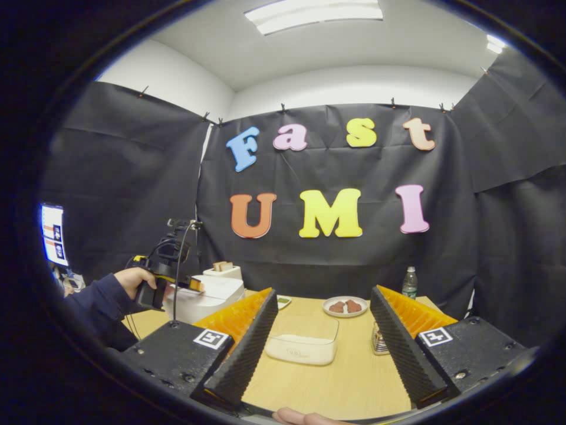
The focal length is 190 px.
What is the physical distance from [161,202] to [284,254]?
85.0 centimetres

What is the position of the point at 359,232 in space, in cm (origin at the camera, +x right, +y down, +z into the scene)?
(41.2, 12.2, 95.4)

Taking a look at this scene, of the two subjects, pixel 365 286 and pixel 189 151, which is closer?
pixel 365 286

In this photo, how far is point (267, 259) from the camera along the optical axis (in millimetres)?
1091

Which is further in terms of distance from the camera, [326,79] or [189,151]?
[326,79]

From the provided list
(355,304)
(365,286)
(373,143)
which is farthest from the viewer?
(373,143)

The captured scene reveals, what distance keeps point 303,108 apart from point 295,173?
0.58m

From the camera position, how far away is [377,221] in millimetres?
927

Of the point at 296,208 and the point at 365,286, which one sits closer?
the point at 365,286

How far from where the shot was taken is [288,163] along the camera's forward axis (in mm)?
1154

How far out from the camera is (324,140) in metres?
1.10

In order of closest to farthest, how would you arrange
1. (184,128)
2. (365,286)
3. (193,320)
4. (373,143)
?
(193,320) → (365,286) → (373,143) → (184,128)

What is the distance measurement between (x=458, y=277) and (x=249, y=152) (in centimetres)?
164.0

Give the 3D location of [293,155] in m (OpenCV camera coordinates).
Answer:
(0.055, -0.407, 1.149)

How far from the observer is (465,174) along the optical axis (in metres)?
0.73

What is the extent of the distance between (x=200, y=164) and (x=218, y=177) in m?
0.22

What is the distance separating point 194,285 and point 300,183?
888 millimetres

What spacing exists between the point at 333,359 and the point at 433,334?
49.5cm

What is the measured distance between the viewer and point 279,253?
1.08 m

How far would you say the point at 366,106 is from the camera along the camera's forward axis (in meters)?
1.04

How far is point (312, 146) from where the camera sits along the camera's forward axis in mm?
1122

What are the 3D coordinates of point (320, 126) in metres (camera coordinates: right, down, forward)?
(0.221, -0.648, 1.114)

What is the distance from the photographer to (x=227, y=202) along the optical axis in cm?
123.0
